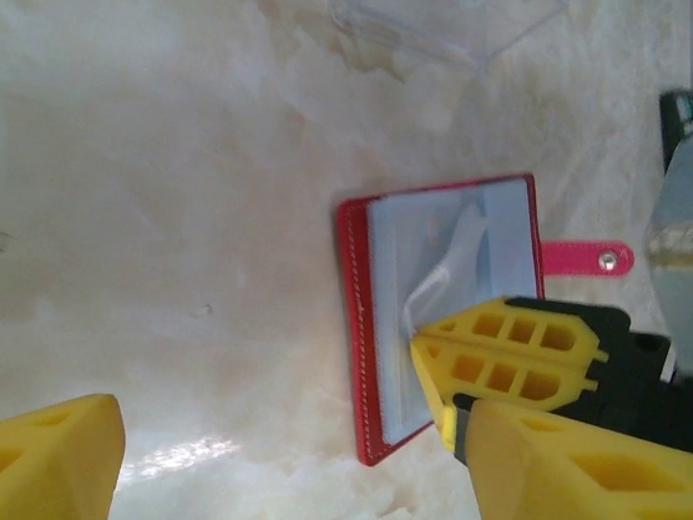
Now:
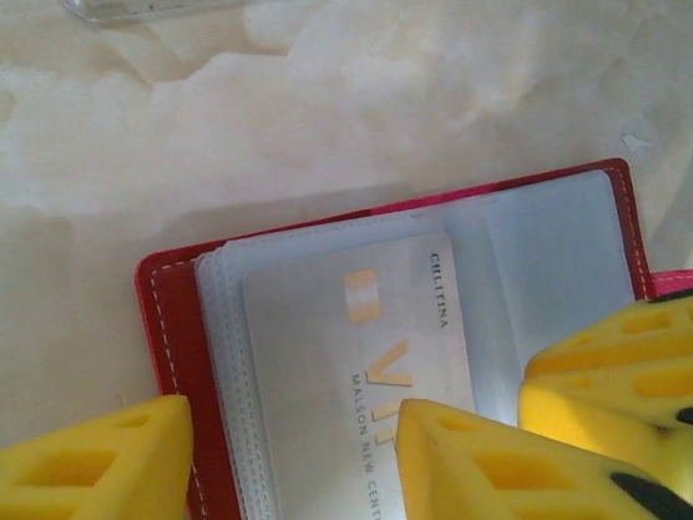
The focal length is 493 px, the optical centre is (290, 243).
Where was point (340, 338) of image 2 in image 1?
[410, 233]
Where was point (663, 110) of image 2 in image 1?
[548, 200]
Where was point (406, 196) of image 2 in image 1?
[435, 184]
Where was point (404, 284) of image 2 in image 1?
[439, 221]
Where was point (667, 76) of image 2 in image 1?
[552, 183]
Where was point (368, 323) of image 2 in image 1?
[422, 232]
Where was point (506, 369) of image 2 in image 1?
[466, 293]
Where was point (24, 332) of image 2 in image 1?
[273, 165]
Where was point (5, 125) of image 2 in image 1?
[292, 56]
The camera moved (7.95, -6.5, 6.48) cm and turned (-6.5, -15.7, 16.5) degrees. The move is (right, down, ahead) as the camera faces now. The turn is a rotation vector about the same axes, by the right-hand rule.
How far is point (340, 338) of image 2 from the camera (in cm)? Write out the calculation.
Same point in image 1: (410, 233)
Lens distortion: small
Without the rotation = (410, 233) rotated by (6.5, 15.7, -16.5) degrees = (551, 114)
Disparity in y = 114 - 338 = -224 px
Pixels from centre = 114 - 243 = -129 px
Depth = (focal length · move down - pixels from centre · move ahead) / disparity = (493 · (-6.5) - (-129) · 6.48) / (-224) = (-3204.5 - (-835.92)) / (-224) = -2368.58 / (-224) = 10.6 cm
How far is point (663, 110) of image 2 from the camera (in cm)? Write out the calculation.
Same point in image 1: (548, 200)
Lens distortion: small
Without the rotation = (548, 200) rotated by (6.5, 15.7, -16.5) degrees = (724, 15)
Disparity in y = 15 - 110 = -95 px
Pixels from centre = 15 - 243 = -228 px
Depth = (focal length · move down - pixels from centre · move ahead) / disparity = (493 · (-6.5) - (-228) · 6.48) / (-95) = (-3204.5 - (-1477.44)) / (-95) = -1727.06 / (-95) = 18.2 cm
